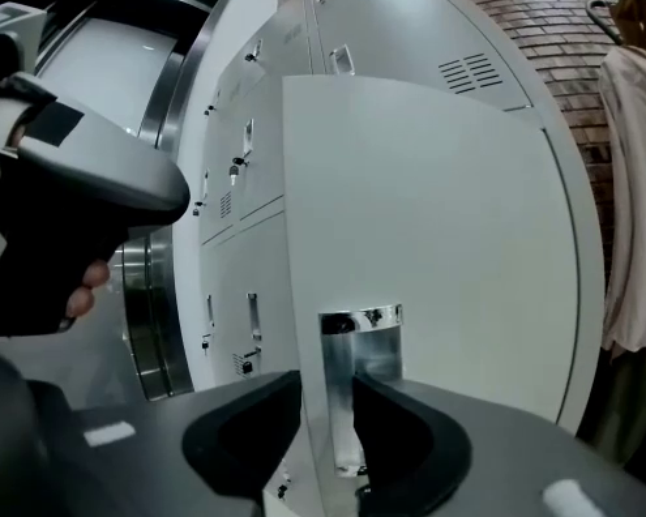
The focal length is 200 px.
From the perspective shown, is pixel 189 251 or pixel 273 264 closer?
pixel 273 264

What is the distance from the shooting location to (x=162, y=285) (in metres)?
0.542

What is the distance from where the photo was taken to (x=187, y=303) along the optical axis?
1.963ft

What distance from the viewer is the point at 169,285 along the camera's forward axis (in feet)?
1.827

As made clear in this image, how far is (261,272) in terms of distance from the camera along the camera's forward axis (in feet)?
1.287

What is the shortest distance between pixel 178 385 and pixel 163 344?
0.501 ft

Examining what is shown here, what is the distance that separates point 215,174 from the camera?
0.578 metres

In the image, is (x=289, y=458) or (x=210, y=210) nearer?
(x=289, y=458)

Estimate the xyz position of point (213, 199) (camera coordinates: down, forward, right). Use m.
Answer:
(-0.192, 0.579, -0.346)

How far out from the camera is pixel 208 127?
68.9 cm

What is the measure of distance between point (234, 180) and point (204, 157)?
35.3cm

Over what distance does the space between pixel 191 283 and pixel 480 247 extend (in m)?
0.774

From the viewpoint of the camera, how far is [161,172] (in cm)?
7.2

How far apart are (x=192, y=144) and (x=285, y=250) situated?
72.5 centimetres

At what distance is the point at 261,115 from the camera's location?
1.397 feet

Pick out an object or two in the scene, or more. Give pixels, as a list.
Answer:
- pale grey metal locker door [439, 248]

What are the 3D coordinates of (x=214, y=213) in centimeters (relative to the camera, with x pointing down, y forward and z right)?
(-14.2, 56.3, -33.0)

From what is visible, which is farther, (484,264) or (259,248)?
(259,248)
